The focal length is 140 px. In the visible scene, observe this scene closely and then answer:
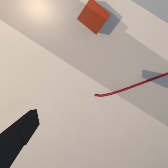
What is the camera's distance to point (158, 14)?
21.8 centimetres

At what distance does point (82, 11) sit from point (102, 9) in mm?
29

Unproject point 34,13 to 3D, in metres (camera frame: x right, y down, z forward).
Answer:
(-0.081, -0.118, 0.254)

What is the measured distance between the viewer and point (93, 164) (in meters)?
0.395

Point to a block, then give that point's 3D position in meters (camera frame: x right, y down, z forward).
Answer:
[93, 16], at (0.015, -0.098, 0.207)

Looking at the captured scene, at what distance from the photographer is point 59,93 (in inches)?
12.30

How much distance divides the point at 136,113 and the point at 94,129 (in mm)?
108

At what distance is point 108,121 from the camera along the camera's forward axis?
0.324 meters

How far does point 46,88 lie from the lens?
1.027 feet

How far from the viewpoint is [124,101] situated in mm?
297

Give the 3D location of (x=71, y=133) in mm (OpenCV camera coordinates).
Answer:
(-28, 121, 356)

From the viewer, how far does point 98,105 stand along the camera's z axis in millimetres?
311

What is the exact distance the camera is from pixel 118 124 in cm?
32.5
